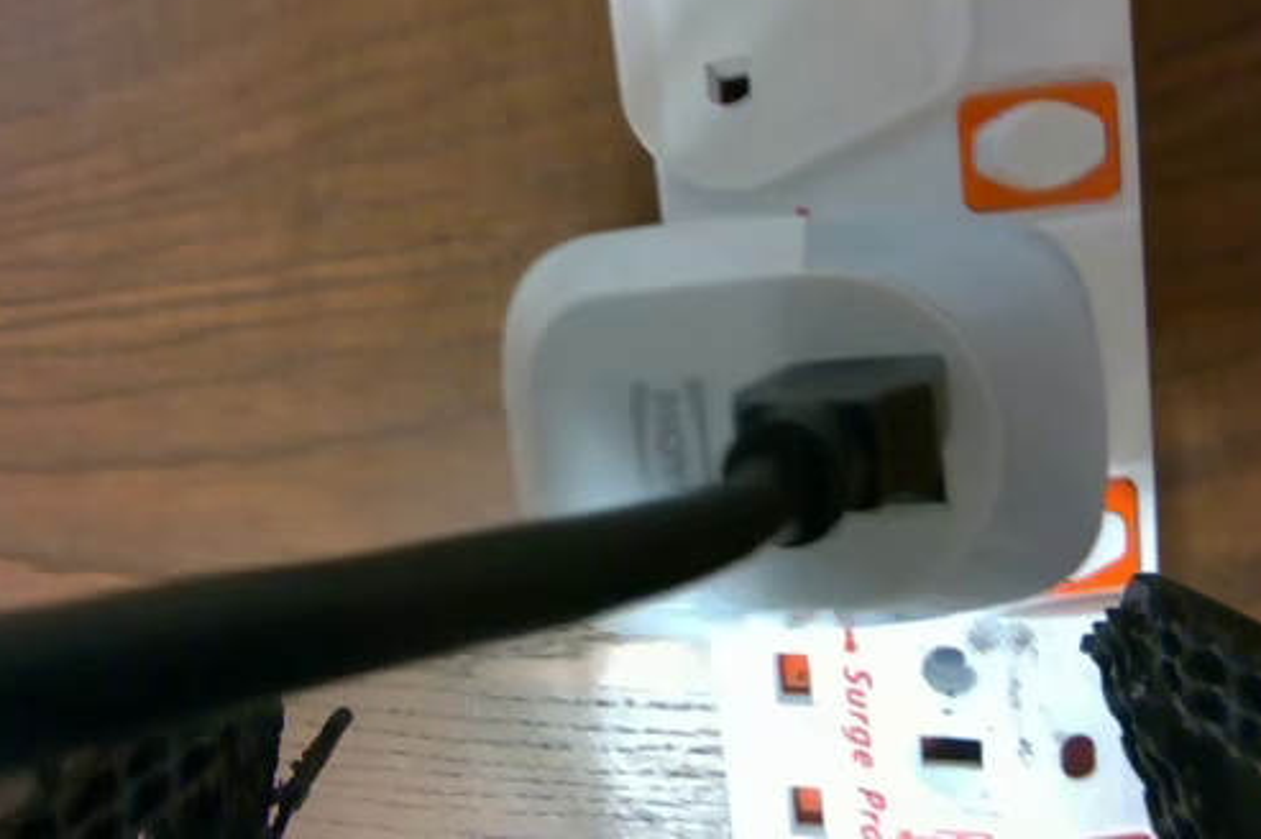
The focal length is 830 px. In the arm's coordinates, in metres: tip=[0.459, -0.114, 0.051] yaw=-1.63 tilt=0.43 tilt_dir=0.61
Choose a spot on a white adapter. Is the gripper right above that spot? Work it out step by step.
White adapter: pixel (661, 313)
Spot straight below the gripper: (753, 535)
Gap right in the image ≈ 0.001 m
Gap up in the image ≈ 0.042 m
Image right, in the arm's axes = (cos(yaw), sin(yaw)) = (cos(-1.63), sin(-1.63)) = (-0.059, -0.998)
Image up, in the arm's axes = (-sin(yaw), cos(yaw)) = (0.998, -0.059)
Move = gap right * image right + gap up * image up = 0.001 * (-0.059, -0.998) + 0.042 * (0.998, -0.059) = (0.042, -0.003) m
Target = tip + move = (0.459, -0.114) + (0.042, -0.003) = (0.501, -0.117) m
Length of the move = sqrt(0.042^2 + (-0.003)^2) = 0.042 m
Lined up (within 0.02 m)? 0.042 >= 0.02, so no
